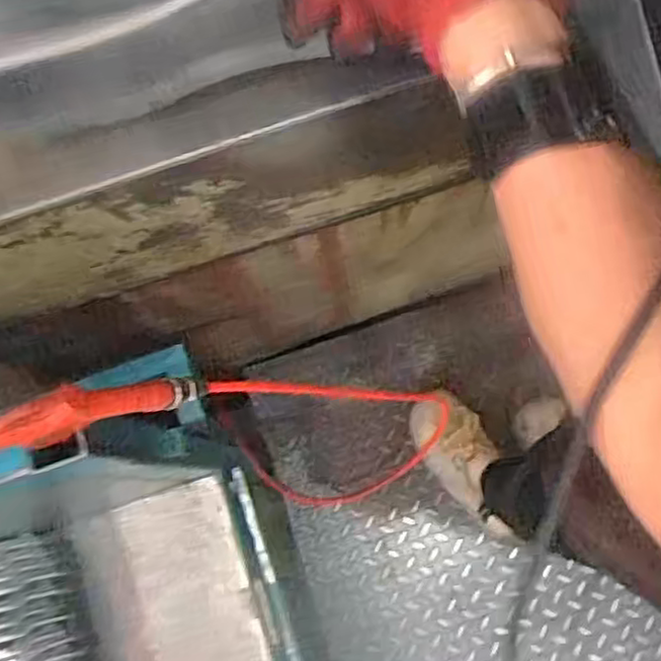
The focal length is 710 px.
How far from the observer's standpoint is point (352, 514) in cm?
116.0

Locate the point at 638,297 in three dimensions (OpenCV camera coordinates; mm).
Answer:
(107, -12, 244)

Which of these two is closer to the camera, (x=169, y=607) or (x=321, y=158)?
(x=321, y=158)

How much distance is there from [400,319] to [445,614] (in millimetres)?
478

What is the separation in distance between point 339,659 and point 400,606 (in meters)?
0.121

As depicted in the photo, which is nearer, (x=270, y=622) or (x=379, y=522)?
(x=270, y=622)

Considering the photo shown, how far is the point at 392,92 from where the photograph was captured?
0.478 meters

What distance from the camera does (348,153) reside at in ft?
1.801

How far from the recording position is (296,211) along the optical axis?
0.617 metres

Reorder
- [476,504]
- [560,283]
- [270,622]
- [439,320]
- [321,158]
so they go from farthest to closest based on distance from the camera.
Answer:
[439,320] → [476,504] → [270,622] → [321,158] → [560,283]

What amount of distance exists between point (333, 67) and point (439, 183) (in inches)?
8.60

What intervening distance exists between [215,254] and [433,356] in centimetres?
63.3

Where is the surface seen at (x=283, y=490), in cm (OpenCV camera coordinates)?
(-7.4, 25.6, 114.9)

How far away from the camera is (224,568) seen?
851 mm

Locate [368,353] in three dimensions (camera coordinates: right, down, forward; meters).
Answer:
(0.066, 0.039, 1.208)

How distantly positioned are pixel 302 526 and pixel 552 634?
0.422 m

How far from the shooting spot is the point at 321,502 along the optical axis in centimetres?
111.5

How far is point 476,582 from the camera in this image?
3.640 ft

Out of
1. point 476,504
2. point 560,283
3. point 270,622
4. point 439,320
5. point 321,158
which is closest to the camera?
point 560,283

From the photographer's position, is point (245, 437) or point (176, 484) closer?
point (176, 484)

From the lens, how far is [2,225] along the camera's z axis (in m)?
0.483

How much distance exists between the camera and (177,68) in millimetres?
471

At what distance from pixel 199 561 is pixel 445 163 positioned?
0.542m
